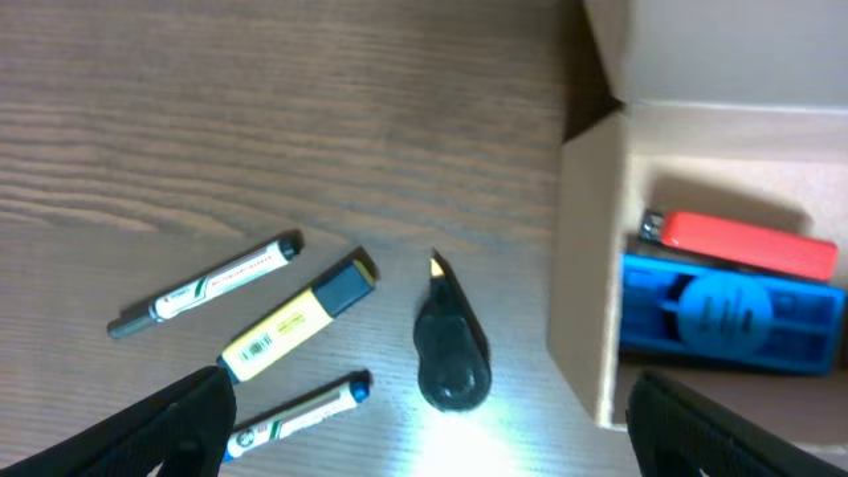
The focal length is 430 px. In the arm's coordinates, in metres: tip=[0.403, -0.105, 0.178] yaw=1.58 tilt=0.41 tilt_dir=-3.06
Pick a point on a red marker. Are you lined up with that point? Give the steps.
Red marker: at (755, 245)
Spot straight below the gripper: (434, 277)
Gap right in the image ≈ 0.174 m
Gap up in the image ≈ 0.024 m
Image right, in the arm's axes = (cos(yaw), sin(yaw)) = (cos(1.58), sin(1.58)) = (-0.009, 1.000)
Image up, in the arm's axes = (-sin(yaw), cos(yaw)) = (-1.000, -0.009)
Move = gap right * image right + gap up * image up = 0.174 * (-0.009, 1.000) + 0.024 * (-1.000, -0.009) = (-0.026, 0.174) m
Goal = tip + move = (0.403, -0.105) + (-0.026, 0.174) = (0.377, 0.069) m
Length of the move = sqrt((-0.026)^2 + 0.174^2) = 0.176 m
Lined up (within 0.02 m)? 0.176 >= 0.02, so no
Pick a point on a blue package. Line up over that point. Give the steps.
Blue package: at (758, 319)
Spot straight below the gripper: (434, 277)
Gap right in the image ≈ 0.186 m
Gap up in the image ≈ -0.019 m
Image right, in the arm's axes = (cos(yaw), sin(yaw)) = (cos(1.58), sin(1.58)) = (-0.009, 1.000)
Image up, in the arm's axes = (-sin(yaw), cos(yaw)) = (-1.000, -0.009)
Move = gap right * image right + gap up * image up = 0.186 * (-0.009, 1.000) + (-0.019) * (-1.000, -0.009) = (0.017, 0.186) m
Goal = tip + move = (0.403, -0.105) + (0.017, 0.186) = (0.420, 0.081) m
Length of the move = sqrt(0.017^2 + 0.186^2) = 0.187 m
Lined up to begin with (within 0.02 m)? 0.187 >= 0.02, so no
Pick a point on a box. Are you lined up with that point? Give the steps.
Box: at (722, 143)
Spot straight below the gripper: (434, 277)
Gap right in the image ≈ 0.159 m
Gap up in the image ≈ 0.081 m
Image right, in the arm's axes = (cos(yaw), sin(yaw)) = (cos(1.58), sin(1.58)) = (-0.009, 1.000)
Image up, in the arm's axes = (-sin(yaw), cos(yaw)) = (-1.000, -0.009)
Move = gap right * image right + gap up * image up = 0.159 * (-0.009, 1.000) + 0.081 * (-1.000, -0.009) = (-0.082, 0.158) m
Goal = tip + move = (0.403, -0.105) + (-0.082, 0.158) = (0.321, 0.053) m
Length of the move = sqrt((-0.082)^2 + 0.158^2) = 0.178 m
Lined up (within 0.02 m)? 0.178 >= 0.02, so no
